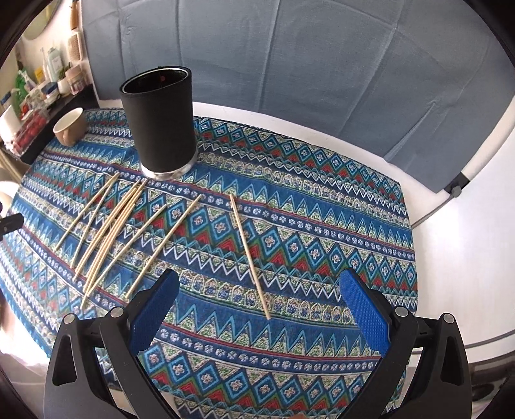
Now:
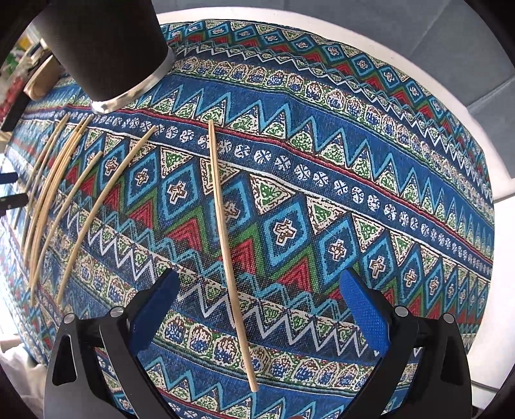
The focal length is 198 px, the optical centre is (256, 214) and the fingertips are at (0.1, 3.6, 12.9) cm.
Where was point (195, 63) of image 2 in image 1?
[213, 158]
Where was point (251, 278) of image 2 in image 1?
[258, 260]
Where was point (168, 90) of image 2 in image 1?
[202, 174]
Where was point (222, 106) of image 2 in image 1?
[234, 187]
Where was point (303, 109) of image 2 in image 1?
[272, 187]
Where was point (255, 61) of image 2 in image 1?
[246, 159]
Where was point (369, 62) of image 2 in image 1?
[308, 150]
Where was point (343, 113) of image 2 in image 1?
[292, 187]
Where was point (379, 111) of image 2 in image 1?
[311, 182]
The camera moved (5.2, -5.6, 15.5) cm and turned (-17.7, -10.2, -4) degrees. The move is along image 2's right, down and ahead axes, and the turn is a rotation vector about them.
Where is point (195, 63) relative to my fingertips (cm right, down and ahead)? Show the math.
In image 1: (213, 158)
Lens distortion: too large to triangulate
Depth ≈ 14.9 cm
Right of the camera ≈ -6.1 cm
Down from the camera ≈ -15.2 cm
Offset = (right, down, depth) − fingertips = (-6.1, -15.2, 14.9) − (0.1, 3.6, 12.9) = (-6.2, -18.8, 2.0) cm
If I closed now, would that point be between the fingertips? no
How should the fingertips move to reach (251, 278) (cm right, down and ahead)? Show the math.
In image 1: (258, 260)
Lens distortion: small
Without the rotation = (258, 260) rotated by (17.7, 10.2, 4) degrees = (292, 199)
Disparity in y = 199 − 278 = -79 px
Pixels from centre = 199 − 214 = -15 px
Depth = (focal length × move down − pixels from centre × move ahead) / disparity = (198 × (-5.6) − (-15) × 15.5) / (-79) = (-1108.8 − (-232.5)) / (-79) = -876.3 / (-79) = 11.1 cm
Right of the camera = (x − centre x) × depth / focal length = (251 − 256) × 11.1 / 198 = -0.3 cm
Down from the camera = (y − centre y) × depth / focal length = (278 − 214) × 11.1 / 198 = 3.6 cm
Offset = (right, down, depth) − fingertips = (-0.3, 3.6, 11.1) − (0.1, 3.6, 12.9) = (-0.4, 0.0, -1.8) cm
If I closed now, would that point be between the fingertips? yes
